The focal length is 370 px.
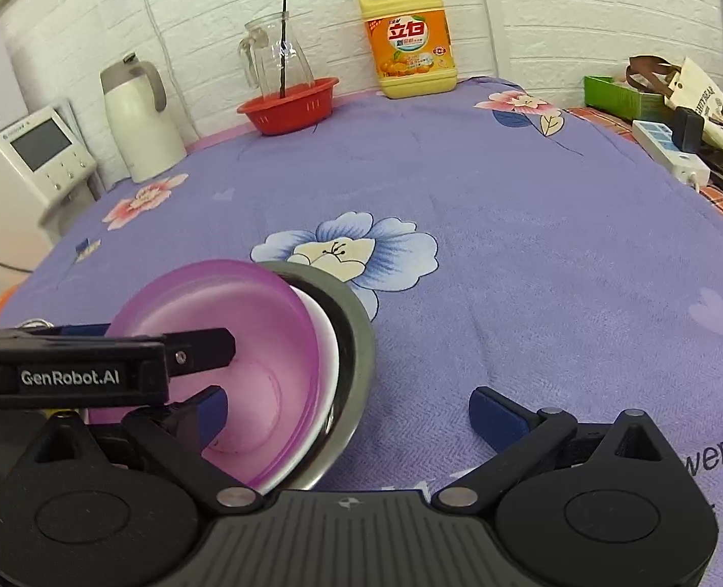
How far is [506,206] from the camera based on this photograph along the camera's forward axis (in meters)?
0.263

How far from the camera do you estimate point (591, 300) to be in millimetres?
178

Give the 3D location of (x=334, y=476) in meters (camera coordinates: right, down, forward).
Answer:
(-0.011, 0.074, 0.141)

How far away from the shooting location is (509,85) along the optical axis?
0.578 m

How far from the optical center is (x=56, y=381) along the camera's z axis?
0.254ft

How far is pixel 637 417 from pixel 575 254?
6.19 inches

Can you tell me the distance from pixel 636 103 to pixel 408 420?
0.754 metres

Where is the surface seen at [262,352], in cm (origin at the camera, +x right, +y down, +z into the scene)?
(-3.9, 2.4, 14.6)

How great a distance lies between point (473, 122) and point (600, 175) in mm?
195

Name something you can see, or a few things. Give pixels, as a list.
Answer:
- white appliance [10, 168]

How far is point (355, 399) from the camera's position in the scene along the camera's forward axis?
0.117m

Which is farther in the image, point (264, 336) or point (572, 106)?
point (572, 106)

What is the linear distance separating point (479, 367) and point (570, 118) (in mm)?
374

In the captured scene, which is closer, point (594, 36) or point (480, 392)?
point (480, 392)

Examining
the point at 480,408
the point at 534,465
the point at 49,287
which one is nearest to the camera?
the point at 534,465

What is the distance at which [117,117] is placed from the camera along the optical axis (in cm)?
55.8

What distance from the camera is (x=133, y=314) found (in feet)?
0.477

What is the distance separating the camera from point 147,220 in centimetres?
43.5
